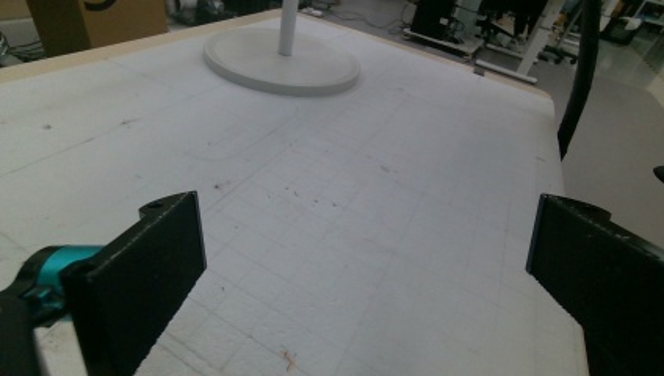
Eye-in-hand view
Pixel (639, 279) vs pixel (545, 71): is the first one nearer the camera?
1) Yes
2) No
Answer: 1)
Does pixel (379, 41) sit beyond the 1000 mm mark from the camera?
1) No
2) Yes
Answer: 1)
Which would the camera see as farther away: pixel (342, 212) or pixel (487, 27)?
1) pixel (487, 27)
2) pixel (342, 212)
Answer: 1)
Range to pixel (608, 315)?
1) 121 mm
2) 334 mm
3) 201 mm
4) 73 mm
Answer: 4)
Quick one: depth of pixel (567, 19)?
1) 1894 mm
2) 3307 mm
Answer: 2)
